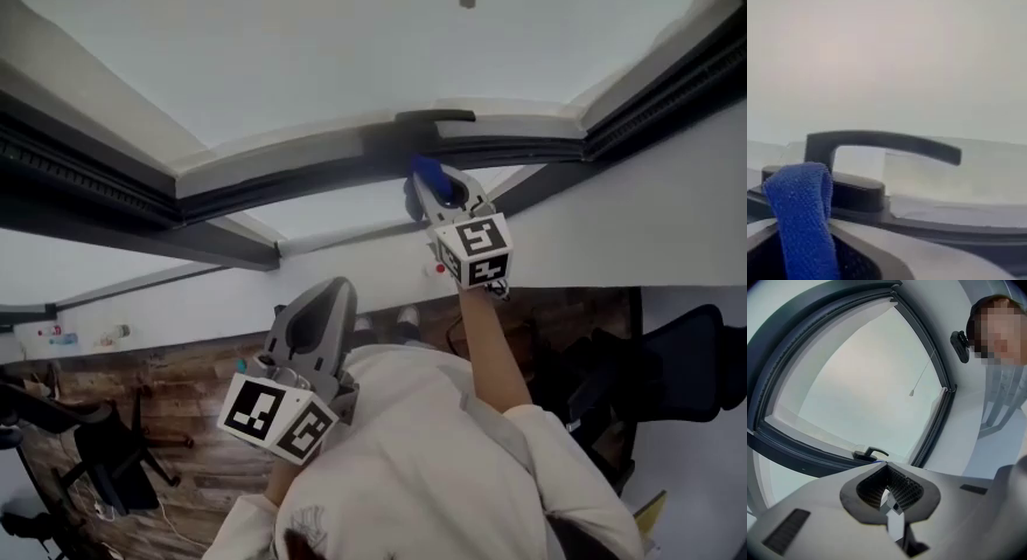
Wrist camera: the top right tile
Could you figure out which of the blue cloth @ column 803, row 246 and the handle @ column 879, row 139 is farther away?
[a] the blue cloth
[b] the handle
b
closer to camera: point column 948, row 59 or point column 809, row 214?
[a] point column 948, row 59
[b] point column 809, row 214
b
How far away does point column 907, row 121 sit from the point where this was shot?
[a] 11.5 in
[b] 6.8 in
b
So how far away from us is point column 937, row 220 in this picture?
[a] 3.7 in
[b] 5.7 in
b
